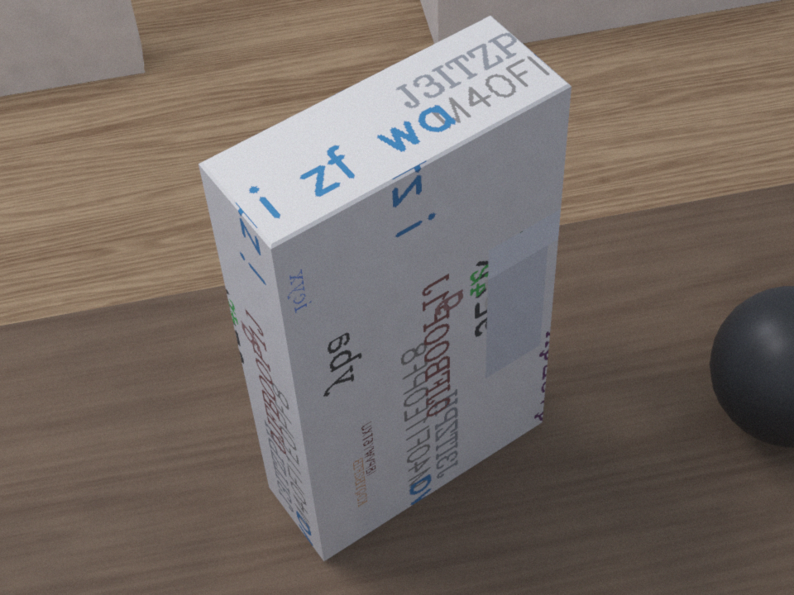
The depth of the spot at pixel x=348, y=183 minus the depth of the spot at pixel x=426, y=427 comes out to -0.102 meters.
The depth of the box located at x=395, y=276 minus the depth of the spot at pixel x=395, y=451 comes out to -0.070 meters.
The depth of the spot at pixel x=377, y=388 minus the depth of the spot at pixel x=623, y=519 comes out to -0.063 meters.
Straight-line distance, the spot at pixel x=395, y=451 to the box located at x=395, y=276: 0.090 meters.
